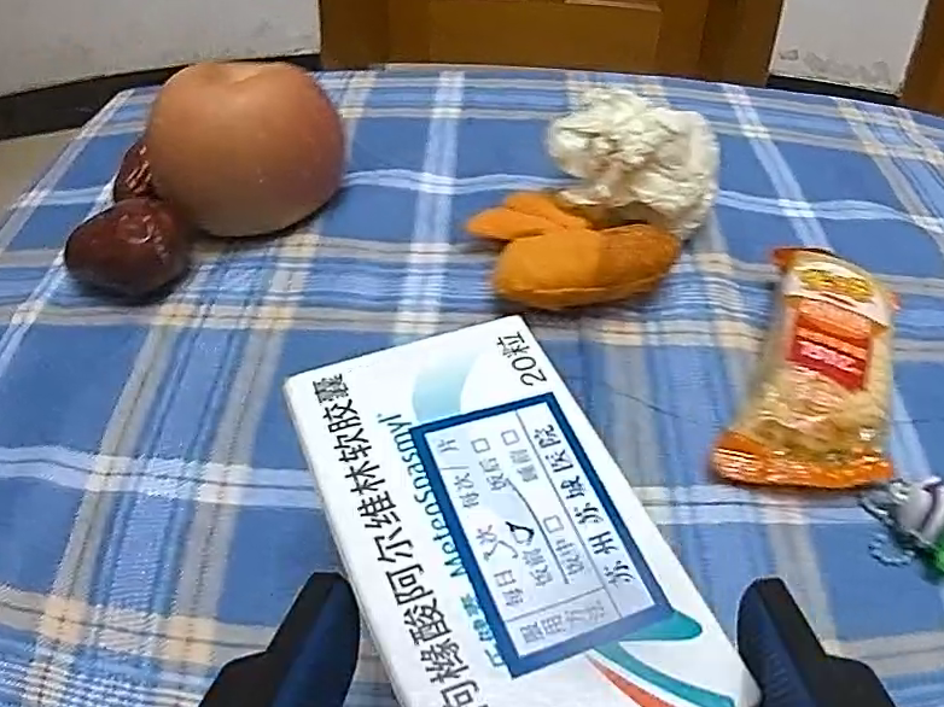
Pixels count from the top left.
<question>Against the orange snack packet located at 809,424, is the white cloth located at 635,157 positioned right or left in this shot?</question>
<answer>left</answer>
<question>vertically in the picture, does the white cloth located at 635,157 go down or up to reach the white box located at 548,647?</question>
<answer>down</answer>
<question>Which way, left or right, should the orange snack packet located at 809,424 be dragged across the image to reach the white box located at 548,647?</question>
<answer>left</answer>
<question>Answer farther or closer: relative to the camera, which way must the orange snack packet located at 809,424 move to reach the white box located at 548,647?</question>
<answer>closer</answer>
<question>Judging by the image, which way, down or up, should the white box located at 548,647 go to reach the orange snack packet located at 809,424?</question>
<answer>up</answer>
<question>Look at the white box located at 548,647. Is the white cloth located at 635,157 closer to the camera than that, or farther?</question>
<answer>farther</answer>
